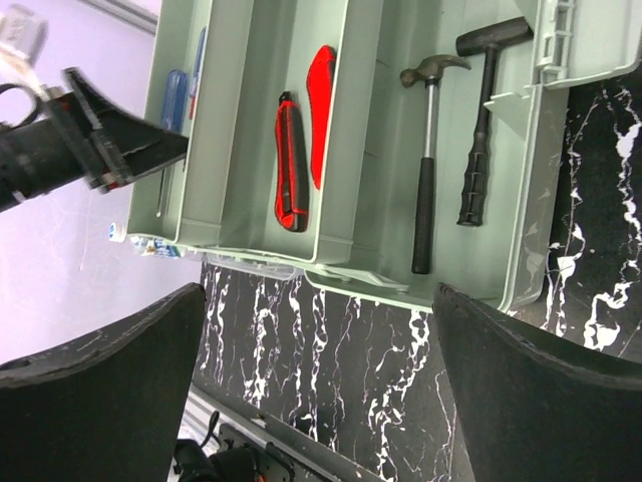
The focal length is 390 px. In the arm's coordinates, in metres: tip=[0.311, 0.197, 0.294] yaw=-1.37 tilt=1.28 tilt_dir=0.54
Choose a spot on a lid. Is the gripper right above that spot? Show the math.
Lid: at (587, 39)
Where the gripper would land: (566, 322)
Error right in the image ≈ 0.069 m
Error up in the image ≈ 0.175 m
Image right, in the arm's axes = (cos(yaw), sin(yaw)) = (cos(-1.37), sin(-1.37)) = (0.199, -0.980)
Image up, in the arm's axes = (-sin(yaw), cos(yaw)) = (0.980, 0.199)
Move = error right × image right + error up × image up = 0.069 × (0.199, -0.980) + 0.175 × (0.980, 0.199) = (0.185, -0.033) m
Target = tip + move = (0.311, 0.197) + (0.185, -0.033) = (0.496, 0.164) m
Distance to move = √(0.185² + (-0.033)²) = 0.188 m
Lined up (within 0.02 m)? 0.188 ≥ 0.02, so no
